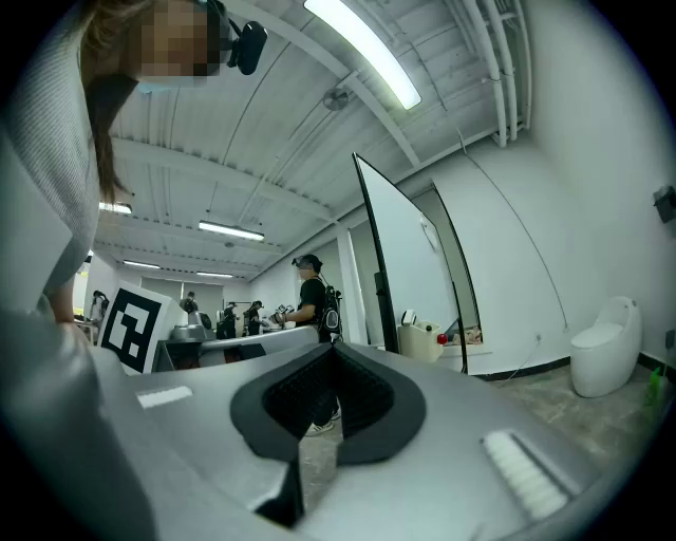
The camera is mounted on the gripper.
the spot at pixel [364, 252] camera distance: 257 centimetres
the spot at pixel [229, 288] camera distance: 452 centimetres
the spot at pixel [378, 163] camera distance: 183 centimetres
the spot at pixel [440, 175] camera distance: 161 centimetres
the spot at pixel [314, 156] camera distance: 166 centimetres
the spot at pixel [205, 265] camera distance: 376 centimetres
